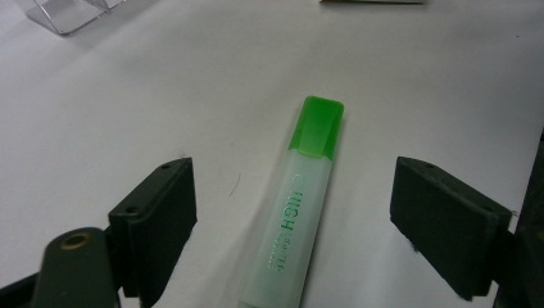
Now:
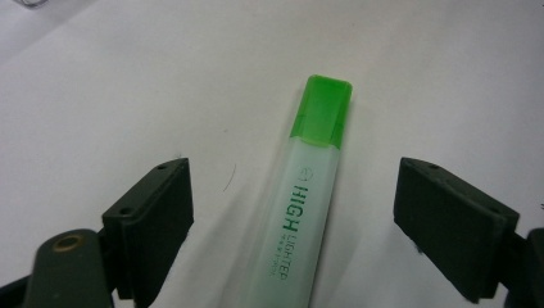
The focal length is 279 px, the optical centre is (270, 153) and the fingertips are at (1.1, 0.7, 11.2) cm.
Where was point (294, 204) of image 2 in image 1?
[291, 207]
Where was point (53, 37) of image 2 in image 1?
[82, 61]
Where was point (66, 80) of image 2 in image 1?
[92, 98]
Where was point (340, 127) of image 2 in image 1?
[333, 141]
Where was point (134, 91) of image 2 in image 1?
[151, 108]
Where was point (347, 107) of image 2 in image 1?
[339, 123]
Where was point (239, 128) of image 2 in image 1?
[243, 142]
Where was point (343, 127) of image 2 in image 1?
[335, 141]
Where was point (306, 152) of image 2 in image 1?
[301, 162]
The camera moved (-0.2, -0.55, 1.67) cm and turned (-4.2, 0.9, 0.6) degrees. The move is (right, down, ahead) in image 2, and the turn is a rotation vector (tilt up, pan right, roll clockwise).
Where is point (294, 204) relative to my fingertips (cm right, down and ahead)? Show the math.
Match in image 1: (291, 207)
Lens distortion: small
Corrected for the turn = (291, 207) rotated by (4.2, -0.9, -0.6) degrees = (287, 186)
Shift in y = 186 − 204 = -18 px
Pixels from centre = 186 − 153 = 33 px
Depth = (focal length × move down − pixels from centre × move ahead) ÷ shift = (279 × (-0.55) − 33 × 1.67) ÷ (-18) = (-153.45 − 55.11) ÷ (-18) = -208.56 ÷ (-18) = 11.6 cm
Right of the camera = (x − centre x) × depth ÷ focal length = (294 − 270) × 11.6 ÷ 279 = 1.0 cm
Down from the camera = (y − centre y) × depth ÷ focal length = (204 − 153) × 11.6 ÷ 279 = 2.1 cm
From the fingertips = (right, down, depth) − fingertips = (1.0, 2.1, 11.6) − (1.1, 0.7, 11.2) = (-0.1, 1.4, 0.4) cm
Between the fingers? maybe
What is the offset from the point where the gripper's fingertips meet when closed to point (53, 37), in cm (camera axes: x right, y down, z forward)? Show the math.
Match in image 1: (82, 61)
Lens distortion: small
Corrected for the turn = (82, 61) rotated by (4.2, -0.9, -0.6) degrees = (69, 39)
Shift in x = 69 − 53 = 16 px
Pixels from centre = 69 − 270 = -201 px
Depth = (focal length × move right − pixels from centre × move ahead) ÷ shift = (279 × (-0.2) − (-201) × 1.67) ÷ 16 = (-55.8 − (-335.67)) ÷ 16 = 279.87 ÷ 16 = 17.5 cm
Right of the camera ≈ -13.8 cm
Down from the camera ≈ -7.4 cm
From the fingertips = (right, down, depth) − fingertips = (-13.8, -7.4, 17.5) − (1.1, 0.7, 11.2) = (-14.9, -8.1, 6.3) cm
Between the fingers? no
